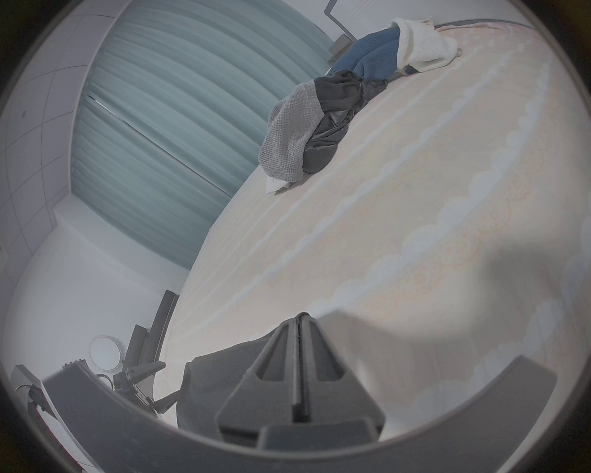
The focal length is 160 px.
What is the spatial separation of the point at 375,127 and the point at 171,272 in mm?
2848

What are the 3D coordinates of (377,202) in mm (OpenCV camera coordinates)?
(68, -28, 121)

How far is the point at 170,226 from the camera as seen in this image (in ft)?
5.729

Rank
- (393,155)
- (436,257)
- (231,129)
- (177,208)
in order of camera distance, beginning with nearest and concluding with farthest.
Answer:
1. (436,257)
2. (393,155)
3. (231,129)
4. (177,208)

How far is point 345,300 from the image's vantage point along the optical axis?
0.101 metres

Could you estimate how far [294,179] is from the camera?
0.244m

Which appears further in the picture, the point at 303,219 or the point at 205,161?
the point at 205,161

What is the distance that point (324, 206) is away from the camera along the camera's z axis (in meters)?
0.175

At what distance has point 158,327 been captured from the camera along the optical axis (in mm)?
1512

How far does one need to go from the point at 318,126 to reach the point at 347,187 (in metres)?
0.164

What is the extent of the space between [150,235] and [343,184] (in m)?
2.679

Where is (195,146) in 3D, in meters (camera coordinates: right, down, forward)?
(-0.935, -0.838, 1.226)

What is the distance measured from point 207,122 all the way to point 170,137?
1.377ft

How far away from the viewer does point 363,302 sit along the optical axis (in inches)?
3.56

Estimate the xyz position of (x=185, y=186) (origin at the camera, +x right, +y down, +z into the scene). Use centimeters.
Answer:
(-117.5, -52.9, 146.0)

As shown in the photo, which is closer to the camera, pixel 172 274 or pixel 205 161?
pixel 205 161

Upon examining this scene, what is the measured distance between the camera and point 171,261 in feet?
7.037

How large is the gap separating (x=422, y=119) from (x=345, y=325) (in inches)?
8.28

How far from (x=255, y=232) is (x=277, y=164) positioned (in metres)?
0.135

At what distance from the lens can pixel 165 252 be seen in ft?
6.619

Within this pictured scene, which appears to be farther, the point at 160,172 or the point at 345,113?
the point at 160,172

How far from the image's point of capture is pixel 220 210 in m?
1.688

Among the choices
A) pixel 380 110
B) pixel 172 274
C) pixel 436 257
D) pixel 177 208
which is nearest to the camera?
pixel 436 257
